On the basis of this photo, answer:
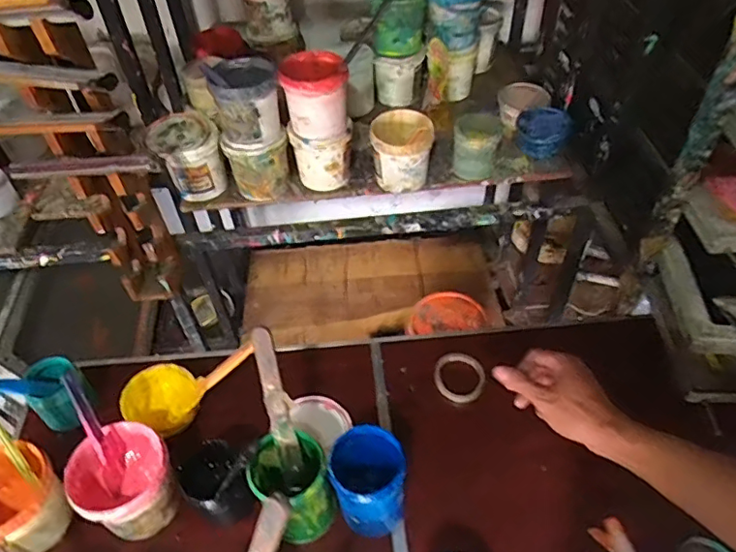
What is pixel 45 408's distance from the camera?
848 mm

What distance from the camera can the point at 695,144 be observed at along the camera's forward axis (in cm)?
75.7

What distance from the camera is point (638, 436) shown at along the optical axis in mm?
516

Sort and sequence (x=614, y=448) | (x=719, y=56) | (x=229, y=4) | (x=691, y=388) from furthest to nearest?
(x=229, y=4), (x=691, y=388), (x=719, y=56), (x=614, y=448)

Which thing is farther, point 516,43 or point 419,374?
point 516,43

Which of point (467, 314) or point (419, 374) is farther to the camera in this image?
point (467, 314)

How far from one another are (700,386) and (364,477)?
0.525 metres

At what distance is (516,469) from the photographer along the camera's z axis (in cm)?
84.0

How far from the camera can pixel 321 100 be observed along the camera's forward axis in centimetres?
100.9

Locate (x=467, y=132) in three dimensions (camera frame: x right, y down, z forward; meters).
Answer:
(0.198, -0.288, 1.100)

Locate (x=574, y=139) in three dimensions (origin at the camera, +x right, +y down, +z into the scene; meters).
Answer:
(0.442, -0.291, 1.178)

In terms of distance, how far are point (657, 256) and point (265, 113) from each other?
728 millimetres

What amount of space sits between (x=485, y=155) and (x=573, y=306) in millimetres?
823

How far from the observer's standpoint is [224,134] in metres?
1.054

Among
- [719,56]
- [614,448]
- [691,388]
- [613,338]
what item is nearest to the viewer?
[614,448]

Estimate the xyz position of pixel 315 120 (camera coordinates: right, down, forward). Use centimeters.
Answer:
(-9.9, -29.3, 103.6)

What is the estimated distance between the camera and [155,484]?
735mm

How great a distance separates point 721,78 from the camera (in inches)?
27.16

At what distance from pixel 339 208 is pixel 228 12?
2.568 feet

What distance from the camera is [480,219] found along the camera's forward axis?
1112 millimetres

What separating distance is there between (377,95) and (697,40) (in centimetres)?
75.6

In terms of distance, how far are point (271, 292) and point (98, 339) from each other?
21.15 inches

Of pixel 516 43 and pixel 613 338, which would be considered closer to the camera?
pixel 613 338
